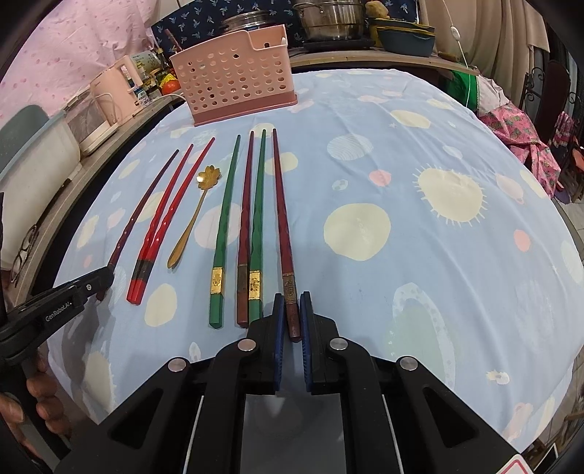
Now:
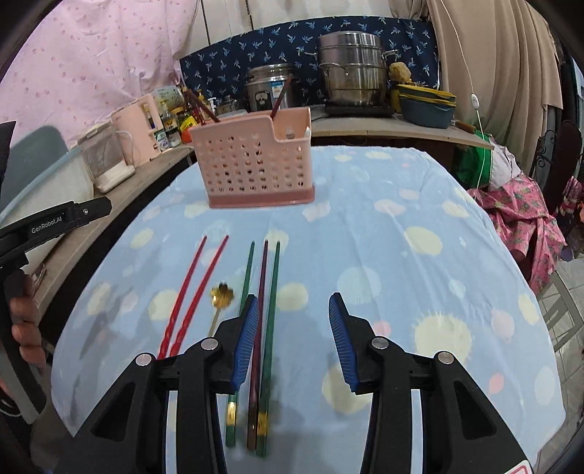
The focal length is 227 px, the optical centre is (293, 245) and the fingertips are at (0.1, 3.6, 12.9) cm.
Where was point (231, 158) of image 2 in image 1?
[212, 73]
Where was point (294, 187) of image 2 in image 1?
[275, 91]
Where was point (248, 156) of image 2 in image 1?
[228, 69]
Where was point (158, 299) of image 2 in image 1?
[143, 205]
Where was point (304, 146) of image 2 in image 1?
[282, 52]
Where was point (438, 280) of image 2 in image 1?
[431, 143]
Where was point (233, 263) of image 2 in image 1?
[219, 155]
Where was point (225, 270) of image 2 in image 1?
[211, 161]
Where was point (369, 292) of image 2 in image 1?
[362, 150]
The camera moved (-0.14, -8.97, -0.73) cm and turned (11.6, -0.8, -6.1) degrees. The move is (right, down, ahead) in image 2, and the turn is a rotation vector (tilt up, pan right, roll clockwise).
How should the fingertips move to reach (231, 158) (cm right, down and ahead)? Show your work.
In image 1: (212, 73)
Lens distortion: too large to triangulate
Depth ≈ 31.6 cm
Right of the camera ≈ -9.3 cm
Down from the camera ≈ -13.1 cm
Offset = (right, down, depth) − fingertips = (-9.3, -13.1, 31.6) − (0.1, 3.6, 12.9) = (-9.4, -16.7, 18.7) cm
Between the fingers? no
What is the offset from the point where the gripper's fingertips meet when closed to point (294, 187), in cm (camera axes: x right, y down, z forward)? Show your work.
In image 1: (275, 91)
Lens distortion: too large to triangulate
Depth ≈ 34.5 cm
Right of the camera ≈ 0.0 cm
Down from the camera ≈ -8.9 cm
Offset = (right, down, depth) − fingertips = (0.0, -8.9, 34.5) − (0.1, 3.6, 12.9) = (-0.1, -12.5, 21.6) cm
Between the fingers? no
